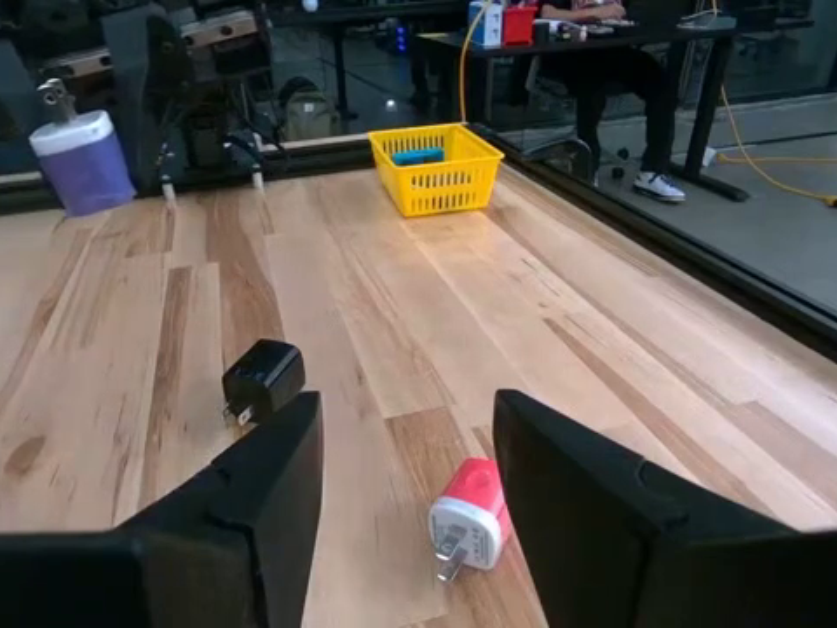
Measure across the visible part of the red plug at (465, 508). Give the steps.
Actual size ≈ 4.0 cm
Opposite edges: (457, 470), (478, 569)
Size in the image = √((478 − 457)² + (569 − 470)²) = 101 px
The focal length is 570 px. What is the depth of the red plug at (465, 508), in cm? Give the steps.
Distance = focal length × actual size ÷ size in the image = 570 × 4.0 ÷ 101 = 22.6 cm
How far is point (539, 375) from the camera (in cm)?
35.0
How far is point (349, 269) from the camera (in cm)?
50.3
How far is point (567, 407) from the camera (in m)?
0.322
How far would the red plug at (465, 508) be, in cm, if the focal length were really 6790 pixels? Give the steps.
Distance = focal length × actual size ÷ size in the image = 6790 × 4.0 ÷ 101 = 268.9 cm
